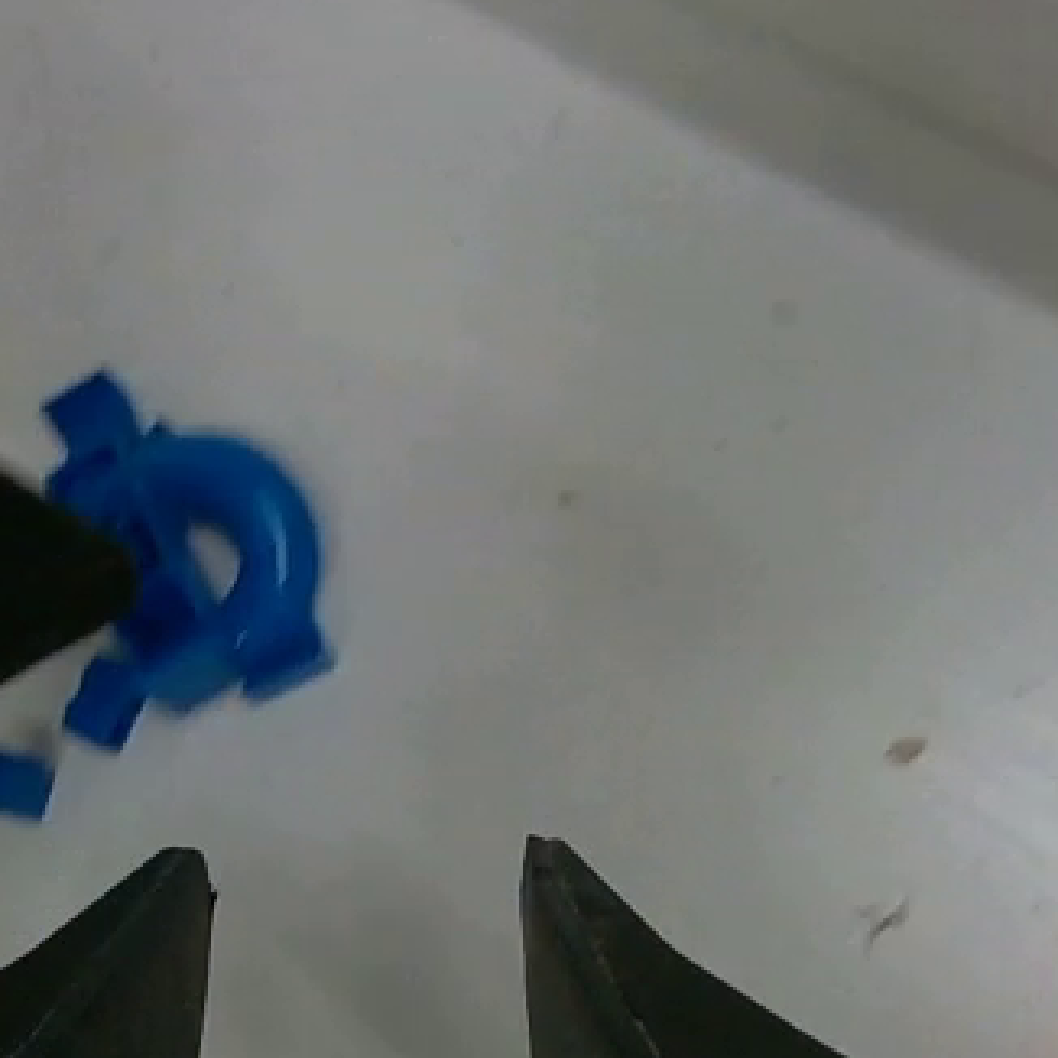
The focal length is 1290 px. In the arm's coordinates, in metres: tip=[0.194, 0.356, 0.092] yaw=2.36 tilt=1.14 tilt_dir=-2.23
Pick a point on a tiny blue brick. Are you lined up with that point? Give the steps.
Tiny blue brick: at (8, 780)
Spot straight below the gripper: (490, 921)
Error right in the image: about -0.083 m
Error up in the image: about 0.026 m
Image right, in the arm's axes = (cos(yaw), sin(yaw)) = (cos(2.36), sin(2.36)) = (-0.710, 0.704)
Image up, in the arm's axes = (-sin(yaw), cos(yaw)) = (-0.704, -0.710)
Move = error right * image right + error up * image up = -0.083 * (-0.710, 0.704) + 0.026 * (-0.704, -0.710) = (0.041, -0.077) m
New position = tip + move = (0.194, 0.356) + (0.041, -0.077) = (0.235, 0.279) m
Length of the move = sqrt(0.041^2 + (-0.077)^2) = 0.087 m
Lined up (within 0.02 m)? 0.087 >= 0.02, so no
